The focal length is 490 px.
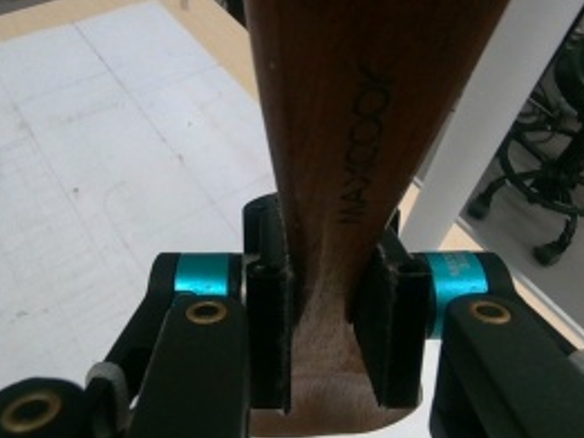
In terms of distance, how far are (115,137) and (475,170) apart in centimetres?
47.1

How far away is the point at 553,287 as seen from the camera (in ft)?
4.090

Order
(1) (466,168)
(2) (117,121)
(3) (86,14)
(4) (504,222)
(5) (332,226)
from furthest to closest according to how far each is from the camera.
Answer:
(4) (504,222) > (3) (86,14) > (2) (117,121) > (1) (466,168) > (5) (332,226)

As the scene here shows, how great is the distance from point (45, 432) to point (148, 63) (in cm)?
65.4

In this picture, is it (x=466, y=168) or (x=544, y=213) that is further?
(x=544, y=213)

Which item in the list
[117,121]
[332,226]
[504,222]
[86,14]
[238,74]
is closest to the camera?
[332,226]

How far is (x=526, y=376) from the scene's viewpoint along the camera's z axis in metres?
0.059

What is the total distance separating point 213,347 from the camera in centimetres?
6.2

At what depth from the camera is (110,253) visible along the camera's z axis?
0.468 metres

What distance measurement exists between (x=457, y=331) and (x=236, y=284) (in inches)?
1.45

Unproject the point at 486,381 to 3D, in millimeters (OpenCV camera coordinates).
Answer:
(23, 19, 59)

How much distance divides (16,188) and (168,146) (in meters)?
0.169

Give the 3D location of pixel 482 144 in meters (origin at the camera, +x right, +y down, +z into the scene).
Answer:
(0.067, -0.027, 0.175)

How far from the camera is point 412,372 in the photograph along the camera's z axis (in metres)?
0.086

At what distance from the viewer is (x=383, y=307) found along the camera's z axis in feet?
0.274

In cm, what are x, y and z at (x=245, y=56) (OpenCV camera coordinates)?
(-6.6, -22.7, 67.7)

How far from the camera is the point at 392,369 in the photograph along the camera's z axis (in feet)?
0.279

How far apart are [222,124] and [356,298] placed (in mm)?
516

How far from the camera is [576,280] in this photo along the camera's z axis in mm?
1263

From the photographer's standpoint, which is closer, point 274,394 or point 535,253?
point 274,394

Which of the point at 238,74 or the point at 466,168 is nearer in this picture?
the point at 466,168

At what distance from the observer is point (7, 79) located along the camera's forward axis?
0.598 meters

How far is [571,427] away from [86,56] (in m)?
0.702
